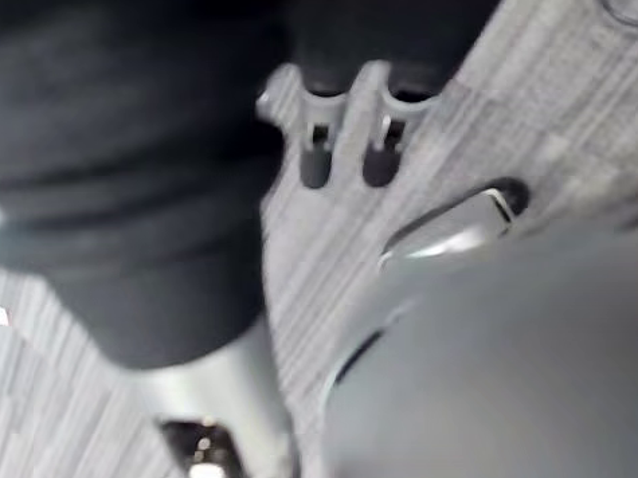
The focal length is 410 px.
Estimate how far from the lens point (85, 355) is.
89 centimeters

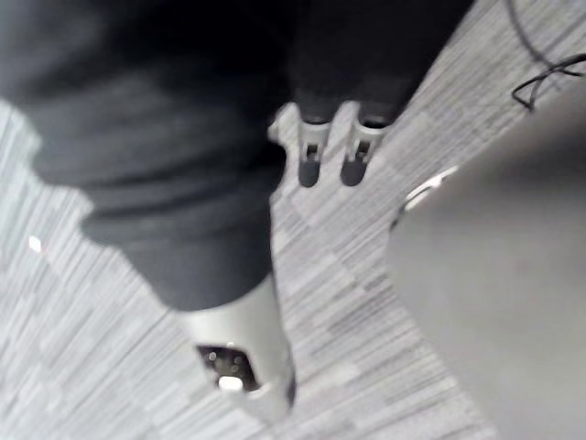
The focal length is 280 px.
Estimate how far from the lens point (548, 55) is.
46 centimeters

